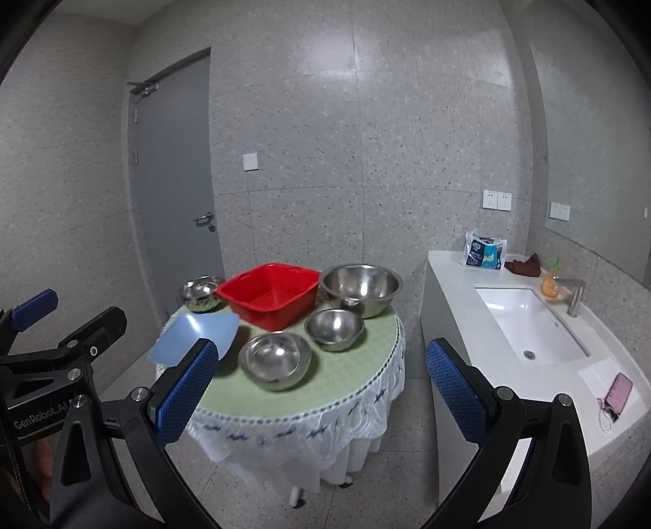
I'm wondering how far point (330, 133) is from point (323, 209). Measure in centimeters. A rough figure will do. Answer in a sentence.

In the real scene, point (323, 209) and point (330, 133) are separated by 38cm, point to point.

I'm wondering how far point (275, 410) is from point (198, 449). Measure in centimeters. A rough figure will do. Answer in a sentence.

In the real scene, point (198, 449) and point (275, 410) are separated by 110cm, point to point.

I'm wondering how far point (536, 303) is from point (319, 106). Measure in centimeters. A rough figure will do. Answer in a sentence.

In the real scene, point (319, 106) and point (536, 303) are separated by 129cm, point to point.

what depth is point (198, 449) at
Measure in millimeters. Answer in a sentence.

The z-distance from the camera to point (198, 449) is 955mm.

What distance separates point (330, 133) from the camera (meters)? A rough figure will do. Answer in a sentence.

Looking through the camera, point (330, 133) is about 1.06m away.

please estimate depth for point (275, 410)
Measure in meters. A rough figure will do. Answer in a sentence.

Relative to the camera, point (275, 410) sits at a depth of 0.35m.

